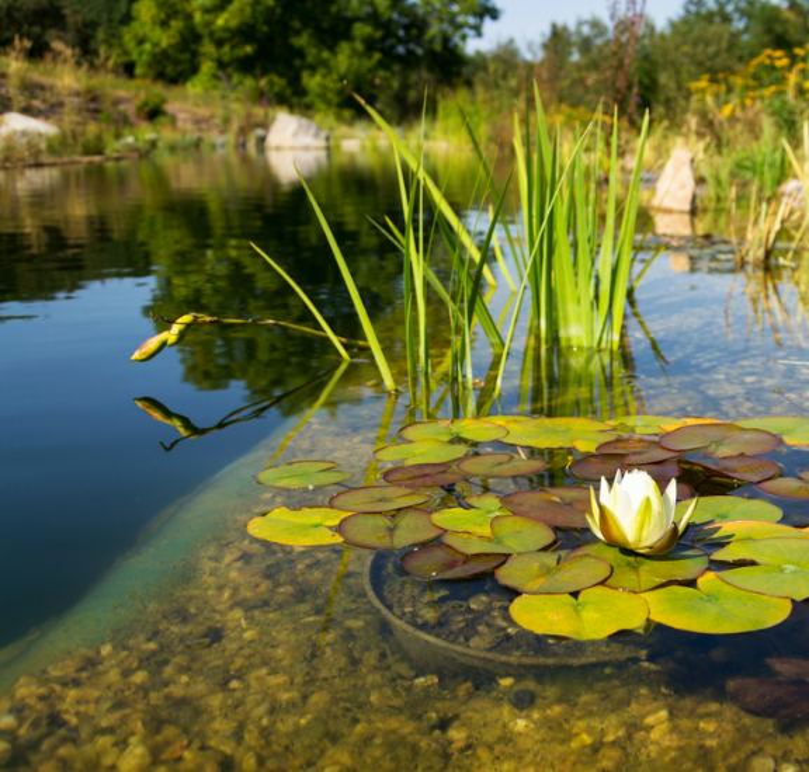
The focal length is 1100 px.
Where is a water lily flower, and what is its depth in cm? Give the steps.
Pixel: (636, 514)
Edge pixels: (590, 501), (687, 527)
Span in the image = sqrt((687 - 590)**2 + (527 - 501)**2) = 100 px
Physical span ~ 11.2 cm
Distance from the camera = focal length * physical span / span in the image = 1100 * 11.2 / 100 = 123.2 cm
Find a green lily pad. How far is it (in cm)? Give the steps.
Pixel: (715, 608)
Edge pixels: (641, 595), (790, 611)
Span in the image = sqrt((790 - 641)**2 + (611 - 595)**2) = 150 px
Physical span ~ 15.8 cm
Distance from the camera = focal length * physical span / span in the image = 1100 * 15.8 / 150 = 115.9 cm
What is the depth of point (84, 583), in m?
1.25
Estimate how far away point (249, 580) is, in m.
1.26
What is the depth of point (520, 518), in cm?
132.9
